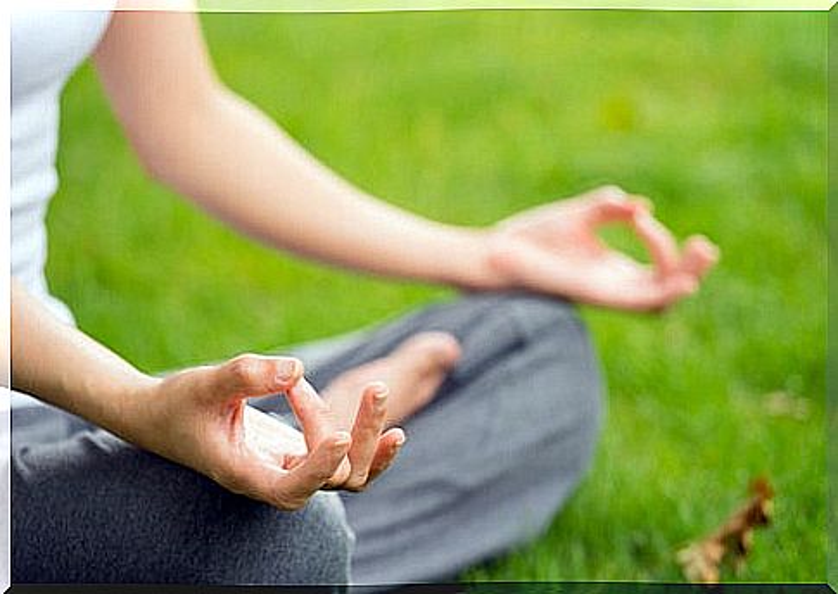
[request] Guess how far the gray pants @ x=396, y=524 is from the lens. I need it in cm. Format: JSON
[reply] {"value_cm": 240.6}
